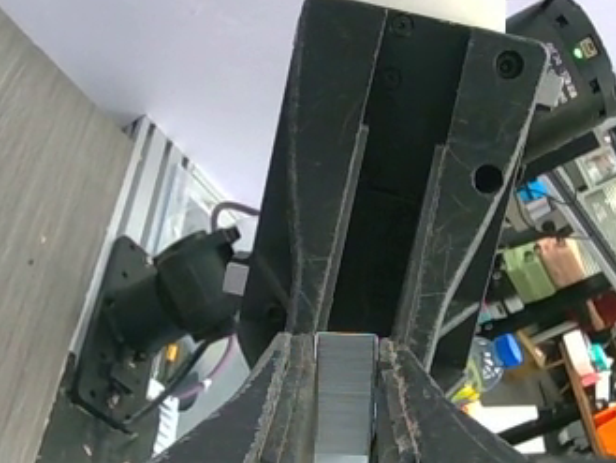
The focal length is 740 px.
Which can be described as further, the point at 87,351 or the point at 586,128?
the point at 87,351

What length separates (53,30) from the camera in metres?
0.815

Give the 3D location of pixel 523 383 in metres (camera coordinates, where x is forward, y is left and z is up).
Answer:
(3.927, -1.178, -0.829)

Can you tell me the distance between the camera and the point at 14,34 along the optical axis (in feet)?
2.457

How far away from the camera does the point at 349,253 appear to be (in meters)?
0.214

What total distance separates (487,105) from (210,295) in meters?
0.431

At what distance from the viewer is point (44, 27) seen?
81.1 cm

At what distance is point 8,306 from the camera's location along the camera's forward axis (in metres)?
0.576

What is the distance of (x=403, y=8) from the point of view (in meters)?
0.220

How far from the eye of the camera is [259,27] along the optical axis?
823mm

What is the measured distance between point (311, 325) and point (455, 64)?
0.089 meters

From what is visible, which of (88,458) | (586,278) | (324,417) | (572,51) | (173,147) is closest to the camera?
(324,417)

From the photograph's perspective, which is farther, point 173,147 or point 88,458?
point 173,147

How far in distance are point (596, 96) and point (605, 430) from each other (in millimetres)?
2749

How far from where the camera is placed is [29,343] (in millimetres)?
574

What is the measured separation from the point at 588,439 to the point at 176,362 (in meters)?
2.449

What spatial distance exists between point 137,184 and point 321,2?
0.643 metres

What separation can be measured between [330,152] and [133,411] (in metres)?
0.496

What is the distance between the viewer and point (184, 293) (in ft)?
1.976

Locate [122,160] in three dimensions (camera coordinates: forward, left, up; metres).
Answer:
(0.812, 0.199, 0.076)

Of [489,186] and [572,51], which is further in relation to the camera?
[572,51]

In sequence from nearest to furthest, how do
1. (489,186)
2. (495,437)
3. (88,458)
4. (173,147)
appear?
(495,437) < (489,186) < (88,458) < (173,147)

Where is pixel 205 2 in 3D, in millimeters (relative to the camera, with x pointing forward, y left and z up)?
(801, 109, 243)
